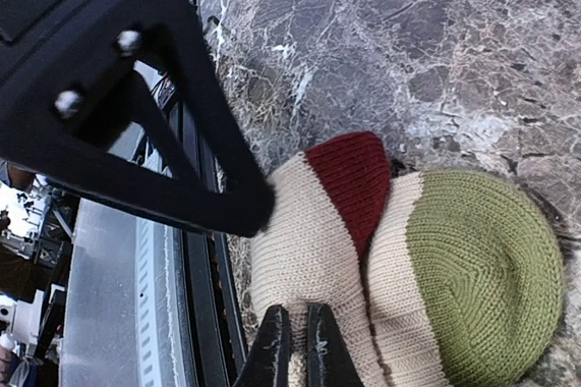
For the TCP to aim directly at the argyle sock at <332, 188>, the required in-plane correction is 0.01 m right and 0.03 m up.
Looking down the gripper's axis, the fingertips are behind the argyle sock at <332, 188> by 0.03 m.
